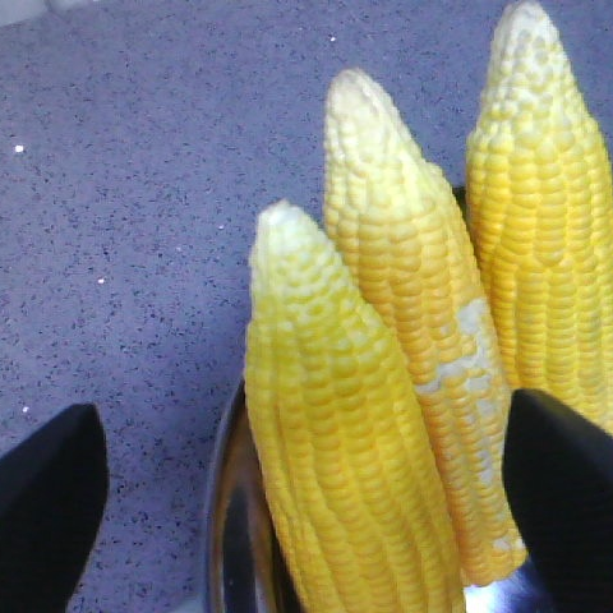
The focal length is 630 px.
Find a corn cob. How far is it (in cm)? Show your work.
Position in the image: (353, 488)
Endpoints: (255, 436), (413, 395)
Size in pixels = √((413 - 255)² + (436 - 395)²) = 163 px
Actual size ≈ 4.2 cm
Depth = focal length · actual size / size in pixels = 630 · 4.2 / 163 = 16.2 cm
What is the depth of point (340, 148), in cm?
16.7
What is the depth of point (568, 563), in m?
0.099
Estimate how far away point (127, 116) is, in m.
0.397
